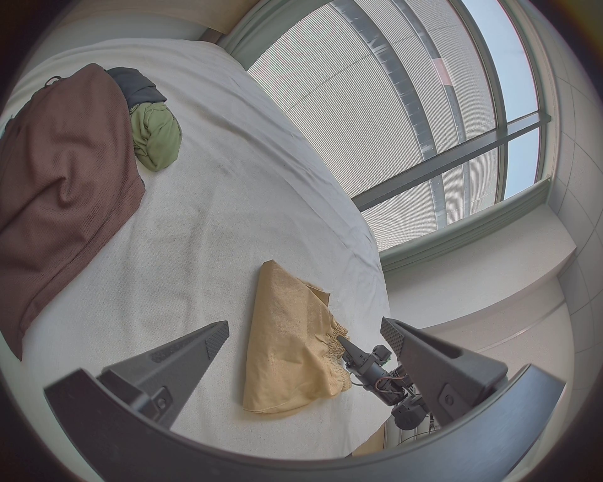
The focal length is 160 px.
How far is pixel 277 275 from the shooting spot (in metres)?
0.264

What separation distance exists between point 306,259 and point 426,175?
4.321ft

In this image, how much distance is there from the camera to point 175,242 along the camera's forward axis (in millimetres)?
192

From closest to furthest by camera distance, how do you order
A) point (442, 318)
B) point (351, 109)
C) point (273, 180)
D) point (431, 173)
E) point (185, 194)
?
point (185, 194) < point (273, 180) < point (351, 109) < point (431, 173) < point (442, 318)

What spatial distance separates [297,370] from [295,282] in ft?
0.473

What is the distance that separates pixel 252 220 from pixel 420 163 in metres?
1.501

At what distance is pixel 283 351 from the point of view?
0.659 feet

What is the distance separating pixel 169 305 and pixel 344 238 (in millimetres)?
684

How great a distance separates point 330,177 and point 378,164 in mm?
520

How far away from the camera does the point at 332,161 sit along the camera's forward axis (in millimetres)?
1199

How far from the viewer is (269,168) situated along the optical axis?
438 mm

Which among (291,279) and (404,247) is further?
(404,247)

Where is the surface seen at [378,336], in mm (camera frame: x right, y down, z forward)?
(357, 440, 646)

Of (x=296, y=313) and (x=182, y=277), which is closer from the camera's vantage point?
(x=182, y=277)

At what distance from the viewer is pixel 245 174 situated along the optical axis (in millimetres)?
351

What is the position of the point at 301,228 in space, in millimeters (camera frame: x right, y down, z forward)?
(2, -39, 461)

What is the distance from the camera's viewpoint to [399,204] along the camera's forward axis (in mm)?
1324

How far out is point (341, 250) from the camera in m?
0.652

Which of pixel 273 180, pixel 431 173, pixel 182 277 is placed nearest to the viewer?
pixel 182 277

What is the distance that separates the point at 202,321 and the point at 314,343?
210 millimetres

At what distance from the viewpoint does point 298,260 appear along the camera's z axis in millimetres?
396

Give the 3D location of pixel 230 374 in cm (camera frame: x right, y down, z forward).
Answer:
(-9.8, 18.4, 17.6)

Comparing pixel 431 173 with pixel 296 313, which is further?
pixel 431 173
